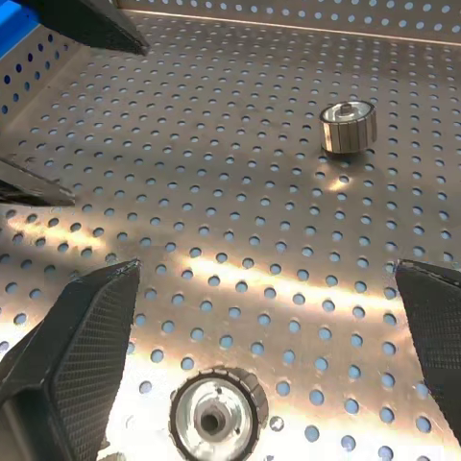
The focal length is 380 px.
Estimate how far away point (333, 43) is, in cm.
37.8
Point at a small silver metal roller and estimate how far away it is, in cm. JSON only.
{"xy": [349, 120], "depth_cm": 25.1}
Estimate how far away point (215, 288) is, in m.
0.221
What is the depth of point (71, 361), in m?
0.062
